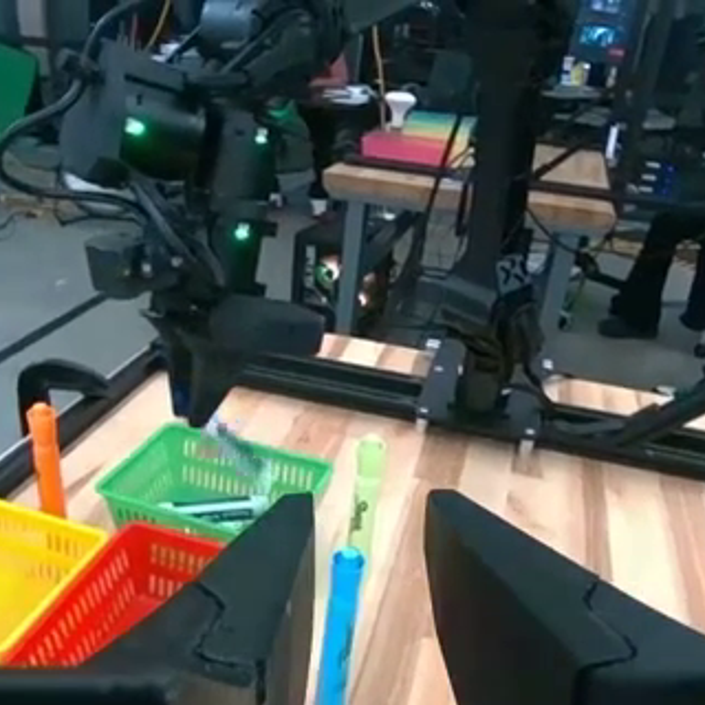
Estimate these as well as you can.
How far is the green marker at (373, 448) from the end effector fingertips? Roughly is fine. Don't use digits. thirty-eight centimetres
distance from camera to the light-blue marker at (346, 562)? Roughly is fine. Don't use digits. thirty-eight centimetres
